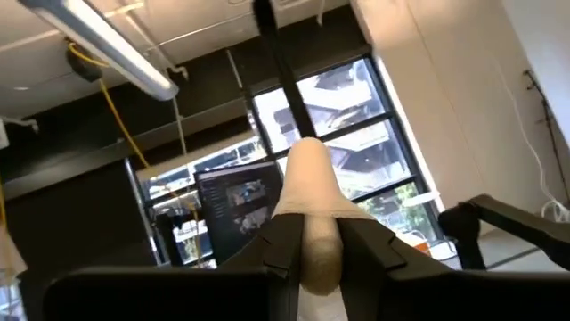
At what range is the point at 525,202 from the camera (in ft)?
9.761

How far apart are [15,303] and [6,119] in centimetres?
201.4

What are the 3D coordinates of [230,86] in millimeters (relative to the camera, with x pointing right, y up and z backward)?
(-687, 912, -3437)

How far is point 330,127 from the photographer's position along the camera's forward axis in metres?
3.475

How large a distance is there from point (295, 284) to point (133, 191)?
12.093ft

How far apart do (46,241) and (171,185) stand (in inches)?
57.80

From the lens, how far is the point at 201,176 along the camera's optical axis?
106.3 centimetres

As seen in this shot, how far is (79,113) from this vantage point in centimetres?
338.3

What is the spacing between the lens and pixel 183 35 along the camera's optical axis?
117.55 inches

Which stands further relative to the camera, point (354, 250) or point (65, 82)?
point (65, 82)

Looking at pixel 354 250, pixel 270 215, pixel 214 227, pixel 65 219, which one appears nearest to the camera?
pixel 354 250

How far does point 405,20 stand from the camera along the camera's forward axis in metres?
3.188

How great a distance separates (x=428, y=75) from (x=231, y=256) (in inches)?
118.17

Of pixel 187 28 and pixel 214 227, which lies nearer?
pixel 214 227

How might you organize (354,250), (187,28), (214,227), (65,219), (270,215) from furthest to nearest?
1. (65,219)
2. (187,28)
3. (270,215)
4. (214,227)
5. (354,250)

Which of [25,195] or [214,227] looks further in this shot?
[25,195]

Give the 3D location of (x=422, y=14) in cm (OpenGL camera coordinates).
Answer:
(150.0, 165.2, -317.4)

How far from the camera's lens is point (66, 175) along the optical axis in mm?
3283

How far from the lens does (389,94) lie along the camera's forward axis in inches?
131.54

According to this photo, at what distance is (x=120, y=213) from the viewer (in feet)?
10.653

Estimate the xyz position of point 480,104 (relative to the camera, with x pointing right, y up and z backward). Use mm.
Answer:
(2077, 631, -3074)

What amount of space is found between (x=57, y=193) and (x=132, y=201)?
0.869m

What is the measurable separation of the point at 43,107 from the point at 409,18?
4298mm
